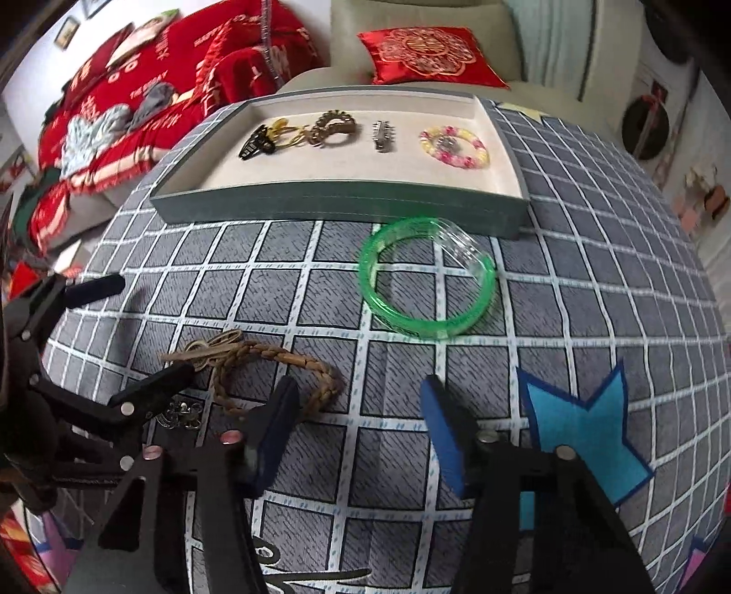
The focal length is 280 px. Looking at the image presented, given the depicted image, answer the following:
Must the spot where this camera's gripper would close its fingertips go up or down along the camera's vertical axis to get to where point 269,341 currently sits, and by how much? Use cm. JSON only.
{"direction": "up", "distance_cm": 2.1}

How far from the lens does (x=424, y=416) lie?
110mm

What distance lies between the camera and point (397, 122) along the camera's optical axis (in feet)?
0.811

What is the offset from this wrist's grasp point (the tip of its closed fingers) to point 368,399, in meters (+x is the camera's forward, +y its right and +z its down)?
(-0.004, 0.004, 0.004)

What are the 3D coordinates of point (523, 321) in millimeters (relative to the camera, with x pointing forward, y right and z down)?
(136, 91, 5)

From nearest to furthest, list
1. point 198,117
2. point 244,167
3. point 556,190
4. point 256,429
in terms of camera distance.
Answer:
point 256,429 < point 556,190 < point 244,167 < point 198,117

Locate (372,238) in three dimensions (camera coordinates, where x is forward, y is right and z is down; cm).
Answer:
(15.7, 0.8, -4.2)

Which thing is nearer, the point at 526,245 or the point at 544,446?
the point at 544,446

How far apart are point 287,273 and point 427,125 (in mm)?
221

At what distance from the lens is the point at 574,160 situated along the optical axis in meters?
0.218

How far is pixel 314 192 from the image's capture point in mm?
160

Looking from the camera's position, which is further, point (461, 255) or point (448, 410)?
point (461, 255)

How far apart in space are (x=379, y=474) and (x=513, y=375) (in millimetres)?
80

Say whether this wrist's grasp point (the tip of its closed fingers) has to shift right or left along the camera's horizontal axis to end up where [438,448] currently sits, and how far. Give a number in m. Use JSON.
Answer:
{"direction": "right", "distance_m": 0.027}

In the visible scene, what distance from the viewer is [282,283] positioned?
16.1 centimetres

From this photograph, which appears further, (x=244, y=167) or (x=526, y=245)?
(x=244, y=167)

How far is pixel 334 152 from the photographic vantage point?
22.1 cm

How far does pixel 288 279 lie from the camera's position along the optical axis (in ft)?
0.531

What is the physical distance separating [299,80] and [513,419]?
850mm

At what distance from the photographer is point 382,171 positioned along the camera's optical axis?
0.658ft

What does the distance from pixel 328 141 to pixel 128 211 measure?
0.248m

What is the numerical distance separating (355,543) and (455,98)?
0.388 metres

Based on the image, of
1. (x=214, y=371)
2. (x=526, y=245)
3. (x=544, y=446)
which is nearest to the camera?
(x=544, y=446)

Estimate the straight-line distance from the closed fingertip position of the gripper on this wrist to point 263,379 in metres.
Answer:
0.049

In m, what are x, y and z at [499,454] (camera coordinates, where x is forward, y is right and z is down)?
(0.066, 0.041, 0.041)

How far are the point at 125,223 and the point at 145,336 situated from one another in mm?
182

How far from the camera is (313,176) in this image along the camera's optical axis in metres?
0.206
